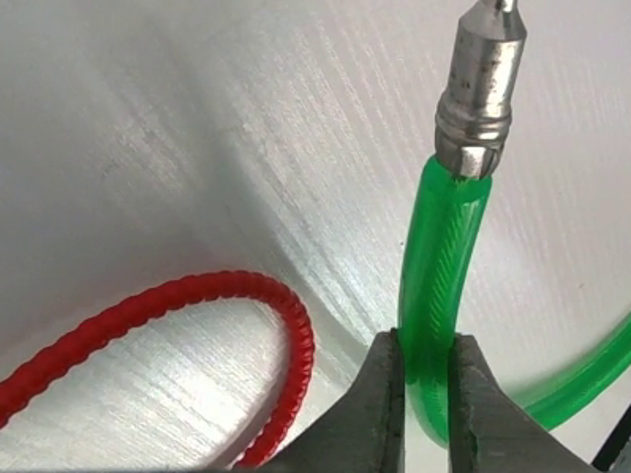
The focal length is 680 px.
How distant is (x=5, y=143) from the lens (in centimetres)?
10.5

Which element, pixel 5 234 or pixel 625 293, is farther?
pixel 625 293

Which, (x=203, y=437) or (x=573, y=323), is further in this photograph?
(x=573, y=323)

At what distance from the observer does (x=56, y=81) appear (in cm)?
10.6

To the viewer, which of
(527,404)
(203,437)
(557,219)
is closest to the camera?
(203,437)

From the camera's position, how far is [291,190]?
0.462ft

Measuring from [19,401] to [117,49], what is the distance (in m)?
0.057

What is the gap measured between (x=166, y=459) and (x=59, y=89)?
0.078 m

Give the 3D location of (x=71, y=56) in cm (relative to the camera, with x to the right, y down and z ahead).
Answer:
(-3.4, -2.6, 10.6)

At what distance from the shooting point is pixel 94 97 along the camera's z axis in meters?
0.110

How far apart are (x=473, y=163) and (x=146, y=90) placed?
0.174 feet

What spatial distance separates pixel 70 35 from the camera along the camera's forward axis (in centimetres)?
10.5

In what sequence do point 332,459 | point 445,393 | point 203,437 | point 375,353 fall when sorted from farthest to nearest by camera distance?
point 203,437 → point 375,353 → point 445,393 → point 332,459

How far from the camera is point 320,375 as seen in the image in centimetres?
16.8

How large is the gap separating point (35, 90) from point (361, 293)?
8.7cm

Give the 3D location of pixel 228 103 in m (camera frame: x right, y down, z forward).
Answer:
(-0.014, -0.023, 0.125)

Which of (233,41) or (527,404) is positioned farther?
(527,404)

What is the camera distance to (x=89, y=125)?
111mm

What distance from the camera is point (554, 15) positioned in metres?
0.176

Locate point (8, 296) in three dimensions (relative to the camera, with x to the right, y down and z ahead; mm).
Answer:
(-46, 9, 113)

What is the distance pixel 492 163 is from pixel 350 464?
2.09 inches

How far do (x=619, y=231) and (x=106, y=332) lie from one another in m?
0.205

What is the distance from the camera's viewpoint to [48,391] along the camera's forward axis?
0.123 metres
